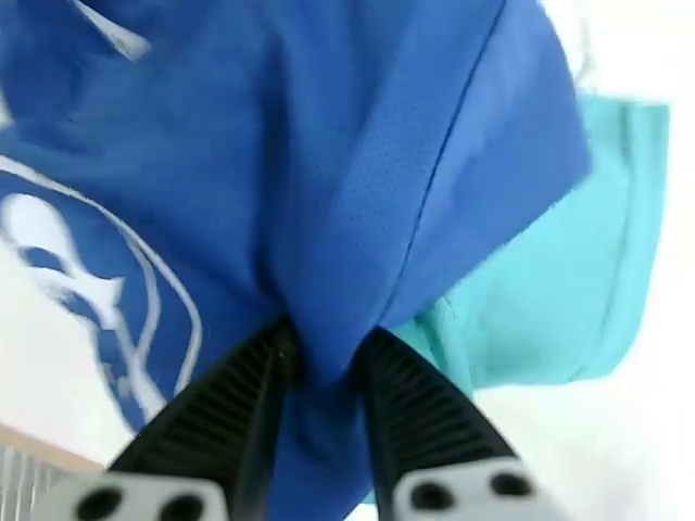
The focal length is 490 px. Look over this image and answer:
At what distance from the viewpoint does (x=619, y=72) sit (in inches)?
6.46

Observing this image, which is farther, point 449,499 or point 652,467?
point 652,467

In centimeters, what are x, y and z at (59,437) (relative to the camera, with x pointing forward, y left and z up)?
(23.9, 13.4, -8.9)

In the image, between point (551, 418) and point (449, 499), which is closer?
point (449, 499)

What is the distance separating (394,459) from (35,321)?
7.83 inches

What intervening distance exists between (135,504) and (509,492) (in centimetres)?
5.6

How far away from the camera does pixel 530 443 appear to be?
0.214m

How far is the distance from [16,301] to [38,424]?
0.215 feet

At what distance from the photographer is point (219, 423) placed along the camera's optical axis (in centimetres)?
9.1

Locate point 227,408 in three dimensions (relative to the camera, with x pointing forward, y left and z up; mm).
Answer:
(95, 21, -30)

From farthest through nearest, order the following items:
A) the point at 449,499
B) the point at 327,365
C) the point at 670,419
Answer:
the point at 670,419
the point at 327,365
the point at 449,499

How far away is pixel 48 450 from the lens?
0.793 ft

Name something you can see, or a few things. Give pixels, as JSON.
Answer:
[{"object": "blue shirt", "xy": [327, 163]}]

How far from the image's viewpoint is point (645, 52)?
162mm

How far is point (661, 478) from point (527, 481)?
0.615 ft

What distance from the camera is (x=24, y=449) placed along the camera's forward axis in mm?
244

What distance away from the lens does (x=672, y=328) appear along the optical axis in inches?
7.63

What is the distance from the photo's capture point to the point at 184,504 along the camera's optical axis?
0.073 metres
